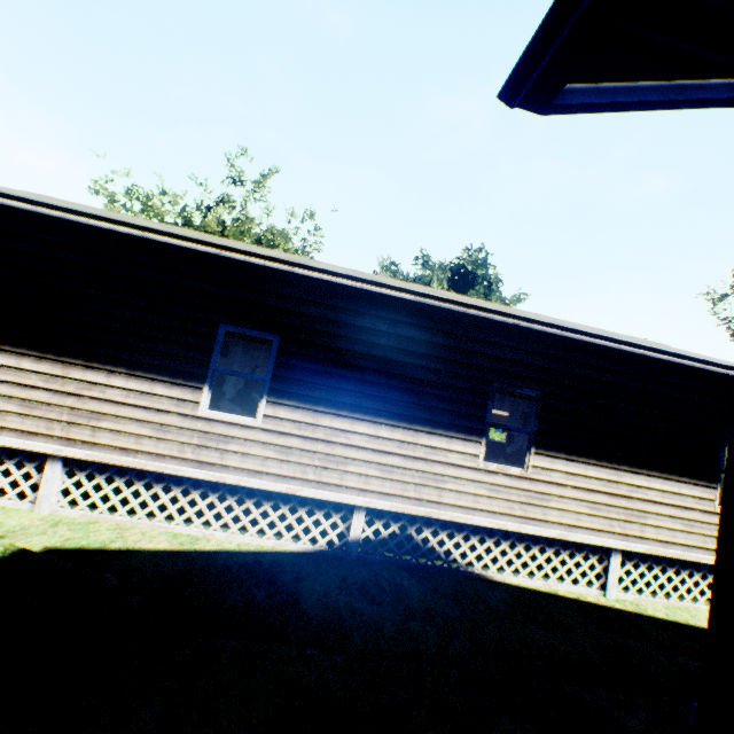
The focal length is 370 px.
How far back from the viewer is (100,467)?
238 inches

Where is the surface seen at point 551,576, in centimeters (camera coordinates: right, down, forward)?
(346, 394, 691)

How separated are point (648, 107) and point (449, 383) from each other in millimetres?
4760

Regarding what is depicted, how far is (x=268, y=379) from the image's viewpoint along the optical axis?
6.35 m

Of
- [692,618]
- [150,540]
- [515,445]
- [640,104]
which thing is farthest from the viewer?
[515,445]

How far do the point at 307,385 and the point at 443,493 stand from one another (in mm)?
3117

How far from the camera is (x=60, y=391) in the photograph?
234 inches

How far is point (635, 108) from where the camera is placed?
2510 millimetres

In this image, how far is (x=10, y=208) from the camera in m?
4.98

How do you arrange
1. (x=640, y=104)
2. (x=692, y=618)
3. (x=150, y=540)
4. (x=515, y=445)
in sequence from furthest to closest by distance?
(x=515, y=445)
(x=692, y=618)
(x=150, y=540)
(x=640, y=104)

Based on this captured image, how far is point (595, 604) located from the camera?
6508mm

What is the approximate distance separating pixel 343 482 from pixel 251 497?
1589mm

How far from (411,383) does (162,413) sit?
428 cm

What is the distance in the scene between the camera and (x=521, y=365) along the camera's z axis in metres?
6.98

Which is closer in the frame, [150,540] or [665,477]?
[150,540]

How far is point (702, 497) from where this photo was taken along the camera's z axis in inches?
287

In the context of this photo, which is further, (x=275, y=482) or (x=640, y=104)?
(x=275, y=482)

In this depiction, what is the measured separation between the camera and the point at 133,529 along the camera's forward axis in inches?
231

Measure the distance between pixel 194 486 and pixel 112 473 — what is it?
51.6 inches

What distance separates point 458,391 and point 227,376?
11.9 m

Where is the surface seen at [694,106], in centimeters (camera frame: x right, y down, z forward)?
(230, -183, 257)

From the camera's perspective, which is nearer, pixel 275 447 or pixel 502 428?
pixel 275 447

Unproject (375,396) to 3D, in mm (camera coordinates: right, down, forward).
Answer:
(154, 525, 6586)
